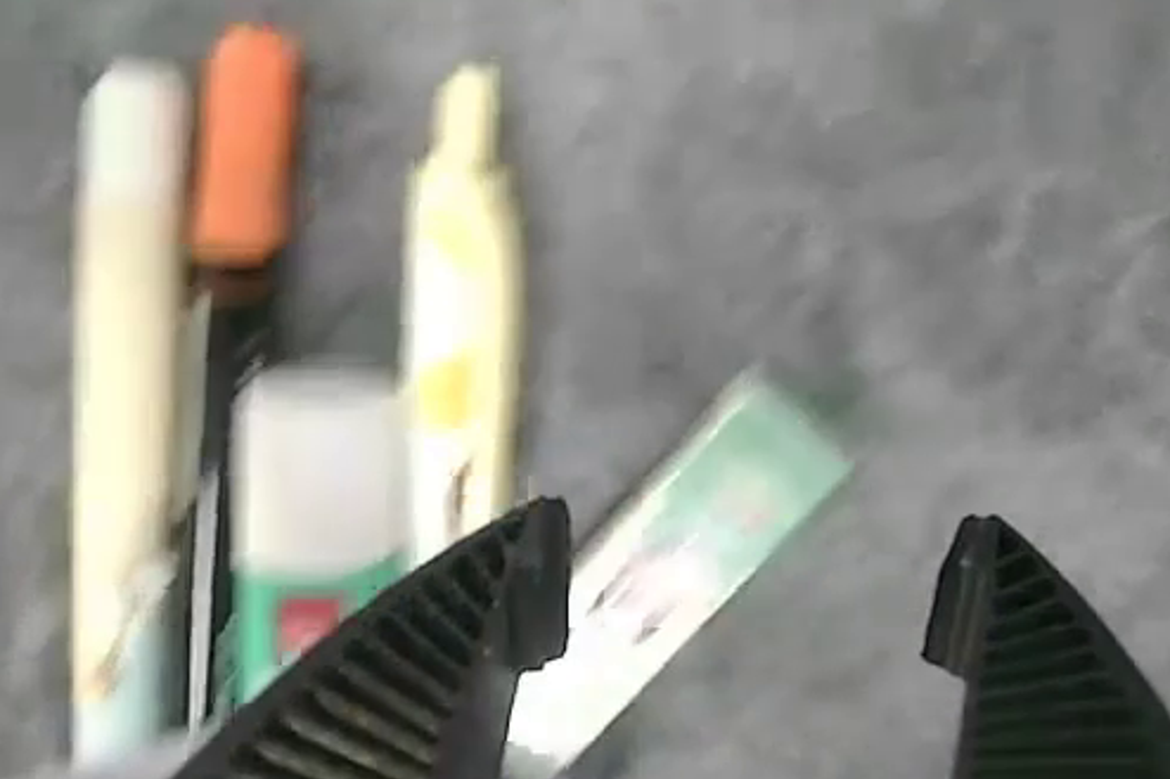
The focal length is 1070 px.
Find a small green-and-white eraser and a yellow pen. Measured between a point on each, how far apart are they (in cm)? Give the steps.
Small green-and-white eraser: pixel (678, 538), depth ≈ 13.4 cm
Yellow pen: pixel (463, 306), depth ≈ 13.3 cm
Offset in the image plane ≈ 4.0 cm
Depth offset = 13.4 - 13.3 = 0.1 cm
Straight-line distance = √(offset in the image plane² + depth offset²) = √(4.0² + 0.1²) = 4.0 cm
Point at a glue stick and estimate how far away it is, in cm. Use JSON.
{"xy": [320, 498], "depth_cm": 13.3}
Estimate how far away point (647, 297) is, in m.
0.140
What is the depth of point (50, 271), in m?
0.146
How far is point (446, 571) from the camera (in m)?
0.108
